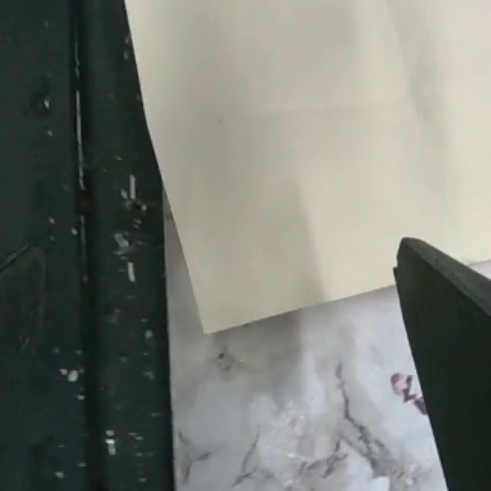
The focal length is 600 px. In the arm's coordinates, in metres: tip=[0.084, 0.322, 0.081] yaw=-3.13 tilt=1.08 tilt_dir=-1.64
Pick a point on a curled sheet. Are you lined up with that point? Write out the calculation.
Curled sheet: pixel (449, 83)
Where the gripper would land if lowered straight down: (201, 270)
Gap right in the picture: about 0.100 m
Gap up in the picture: about 0.074 m
Picture right, in the arm's axes = (cos(yaw), sin(yaw)) = (cos(-3.13), sin(-3.13)) = (-1.000, -0.012)
Picture up, in the arm's axes = (-sin(yaw), cos(yaw)) = (0.012, -1.000)
Move = gap right * picture right + gap up * picture up = 0.100 * (-1.000, -0.012) + 0.074 * (0.012, -1.000) = (-0.099, -0.075) m
Goal = tip + move = (0.084, 0.322) + (-0.099, -0.075) = (-0.015, 0.247) m
Length of the move = sqrt((-0.099)^2 + (-0.075)^2) = 0.124 m
Lined up (within 0.02 m)? 0.124 >= 0.02, so no
